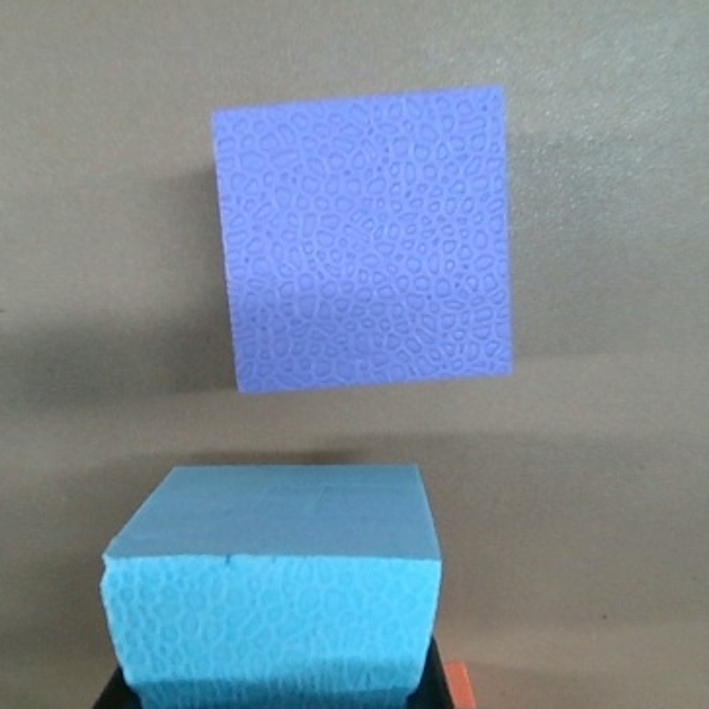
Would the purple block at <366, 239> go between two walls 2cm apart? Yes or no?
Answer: No
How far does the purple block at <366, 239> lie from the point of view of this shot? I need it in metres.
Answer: Roughly 0.149m
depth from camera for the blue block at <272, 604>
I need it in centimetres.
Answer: Roughly 12.9cm
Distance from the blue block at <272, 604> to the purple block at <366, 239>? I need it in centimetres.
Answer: Roughly 7.2cm
